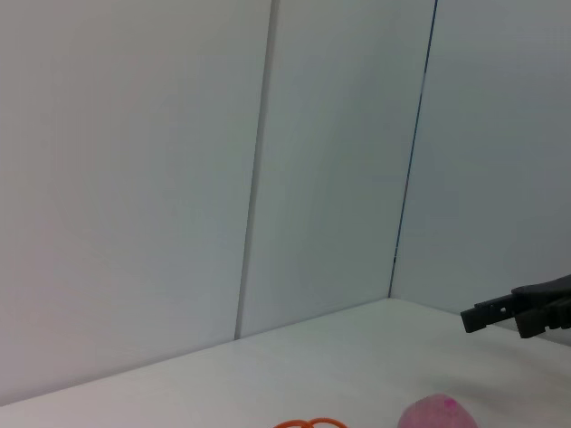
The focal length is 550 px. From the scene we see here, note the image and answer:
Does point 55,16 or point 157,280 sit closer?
point 55,16

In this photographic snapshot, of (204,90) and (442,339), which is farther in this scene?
(442,339)

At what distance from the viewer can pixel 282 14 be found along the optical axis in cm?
64.5

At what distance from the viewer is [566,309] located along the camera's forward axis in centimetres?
48.3

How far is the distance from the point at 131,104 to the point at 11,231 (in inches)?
5.99

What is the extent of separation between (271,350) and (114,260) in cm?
22.9

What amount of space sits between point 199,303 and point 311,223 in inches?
8.48

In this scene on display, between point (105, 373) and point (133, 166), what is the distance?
0.202 metres

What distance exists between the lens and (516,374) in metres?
0.678

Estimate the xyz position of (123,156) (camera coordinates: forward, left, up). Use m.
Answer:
(0.509, 0.149, 0.053)

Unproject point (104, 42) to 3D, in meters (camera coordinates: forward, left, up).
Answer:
(0.476, 0.155, 0.147)

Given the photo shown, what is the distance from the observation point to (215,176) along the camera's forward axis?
0.604 meters

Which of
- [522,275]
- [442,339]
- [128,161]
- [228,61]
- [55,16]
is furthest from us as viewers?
[522,275]

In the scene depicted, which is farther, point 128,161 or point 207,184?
point 207,184

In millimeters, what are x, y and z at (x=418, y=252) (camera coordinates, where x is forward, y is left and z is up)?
(966, -232, -68)

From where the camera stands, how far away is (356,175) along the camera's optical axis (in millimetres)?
835

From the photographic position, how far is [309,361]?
63.3 cm

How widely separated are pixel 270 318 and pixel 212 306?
115mm

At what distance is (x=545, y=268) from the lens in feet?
2.795

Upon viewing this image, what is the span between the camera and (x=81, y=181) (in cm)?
48.1

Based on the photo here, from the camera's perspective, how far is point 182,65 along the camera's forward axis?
1.781 ft

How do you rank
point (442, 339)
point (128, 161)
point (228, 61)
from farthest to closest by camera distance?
point (442, 339)
point (228, 61)
point (128, 161)

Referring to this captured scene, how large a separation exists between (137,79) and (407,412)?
14.90 inches
